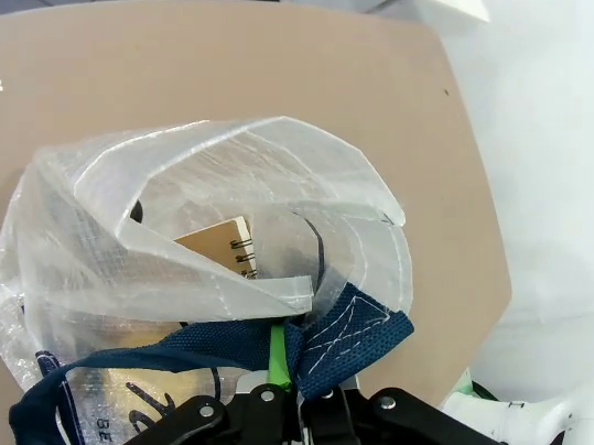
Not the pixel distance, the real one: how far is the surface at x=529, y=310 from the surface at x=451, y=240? Looks like 0.876m.
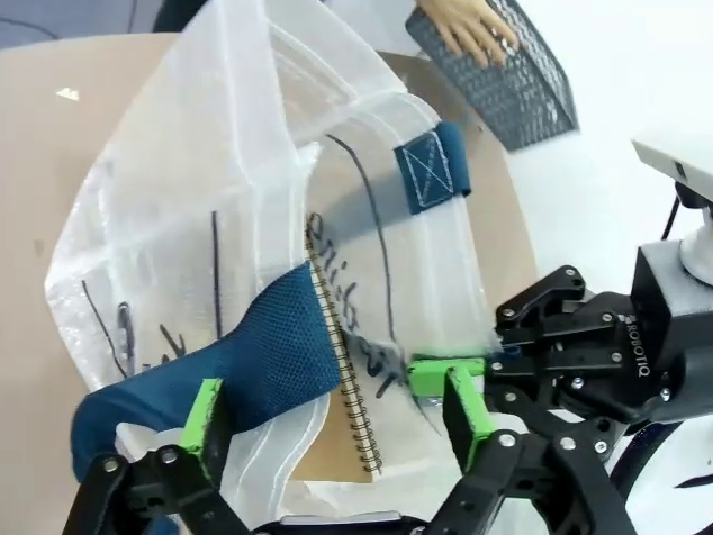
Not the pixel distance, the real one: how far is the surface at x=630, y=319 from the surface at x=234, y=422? Looks like 0.180m.
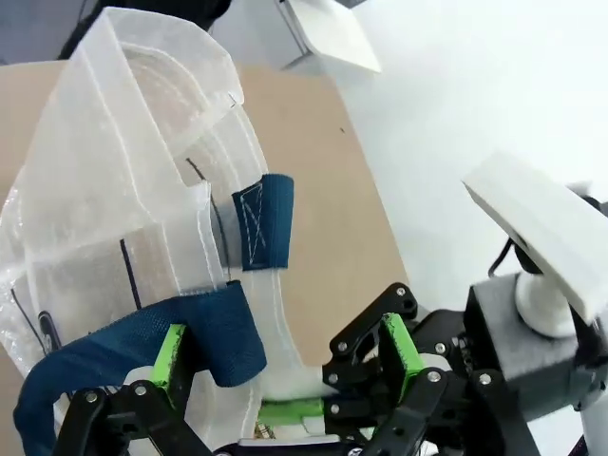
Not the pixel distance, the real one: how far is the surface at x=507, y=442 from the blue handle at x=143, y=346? Looks like 0.138m.
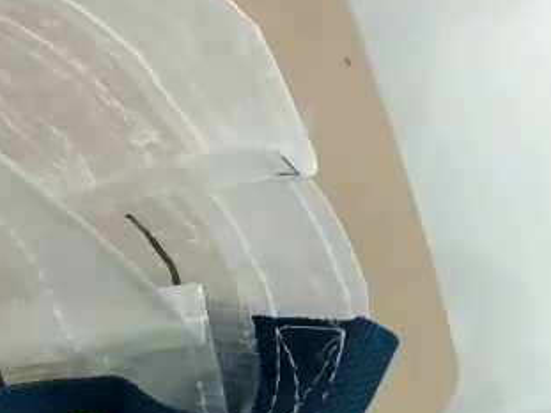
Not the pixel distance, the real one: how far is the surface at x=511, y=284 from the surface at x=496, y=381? Looks like 0.236m.
